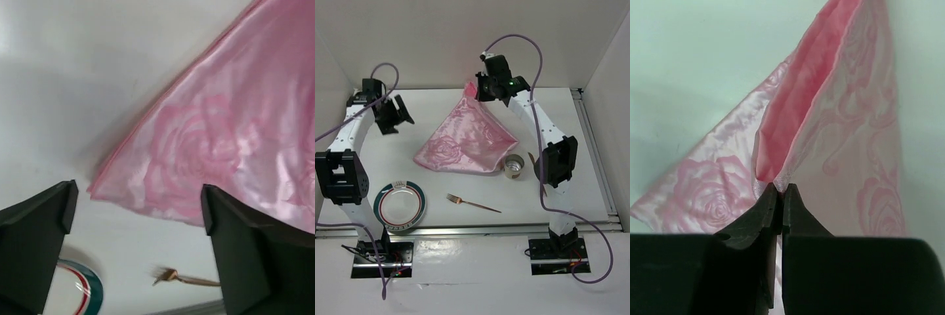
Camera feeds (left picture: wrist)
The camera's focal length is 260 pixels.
Operator: Let me know the depth of the plate at 87,290.
Robot: approx. 0.348 metres
Operator: How far from the plate at 87,290 is the point at 295,96?
Robot: approx. 0.397 metres
Operator: What distance separates the point at 295,96 from the camera?
Robot: approx. 0.369 metres
Operator: closer to camera: the point at 300,170 or the point at 247,23?
Robot: the point at 247,23
Operator: Which has more distance from the camera: the point at 193,117 or the point at 113,44?
Robot: the point at 193,117
